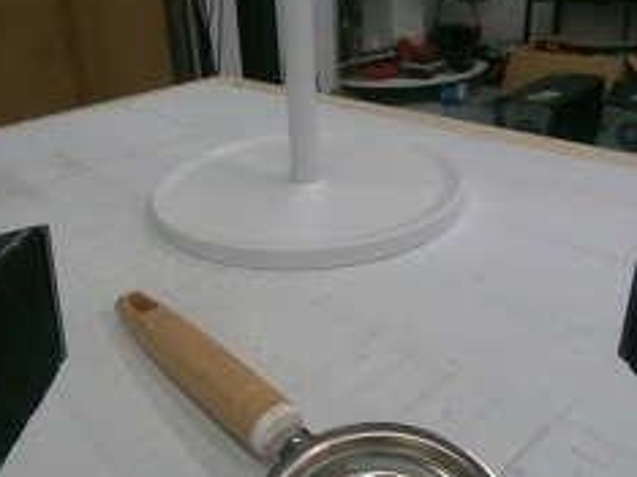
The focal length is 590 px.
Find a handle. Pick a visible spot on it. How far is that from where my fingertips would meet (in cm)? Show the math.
Where the fingertips would meet: at (323, 257), depth ≈ 11.2 cm
Handle: at (246, 407), depth ≈ 19.8 cm
Ahead = object depth - fingertip depth = 19.8 - 11.2 = 8.6 cm
Right of the fingertips ≈ -1.9 cm
Down from the fingertips ≈ 5.5 cm
Distance = sqrt(ahead^2 + right^2 + down^2) = sqrt(8.6^2 + (-1.9)^2 + 5.5^2) = 10.4 cm
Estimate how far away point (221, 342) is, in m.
0.263
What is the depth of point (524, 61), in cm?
259.2
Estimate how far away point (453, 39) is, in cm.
330.9
